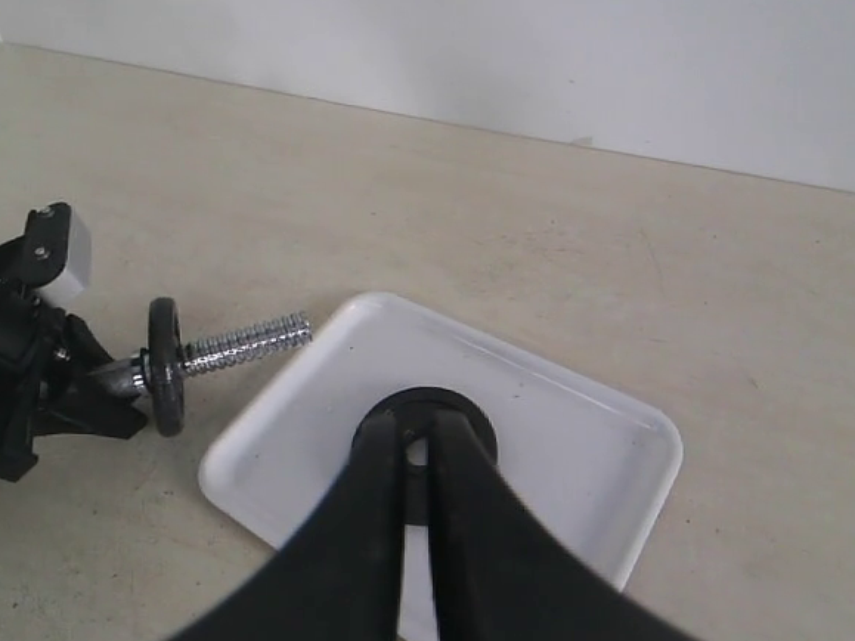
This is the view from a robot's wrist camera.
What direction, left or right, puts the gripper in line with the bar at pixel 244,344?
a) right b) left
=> b) left
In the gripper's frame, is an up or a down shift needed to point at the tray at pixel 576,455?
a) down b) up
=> a) down
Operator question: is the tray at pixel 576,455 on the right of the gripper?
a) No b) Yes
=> b) Yes
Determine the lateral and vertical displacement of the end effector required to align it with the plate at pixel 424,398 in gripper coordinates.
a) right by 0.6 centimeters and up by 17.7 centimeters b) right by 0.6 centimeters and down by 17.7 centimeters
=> b) right by 0.6 centimeters and down by 17.7 centimeters
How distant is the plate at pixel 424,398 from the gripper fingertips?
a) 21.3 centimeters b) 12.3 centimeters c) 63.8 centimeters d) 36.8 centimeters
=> d) 36.8 centimeters
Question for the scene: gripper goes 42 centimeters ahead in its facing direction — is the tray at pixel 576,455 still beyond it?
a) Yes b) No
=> b) No
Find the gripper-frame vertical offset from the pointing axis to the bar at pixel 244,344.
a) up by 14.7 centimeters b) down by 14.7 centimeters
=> b) down by 14.7 centimeters
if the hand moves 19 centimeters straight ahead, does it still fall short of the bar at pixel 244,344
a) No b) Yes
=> b) Yes
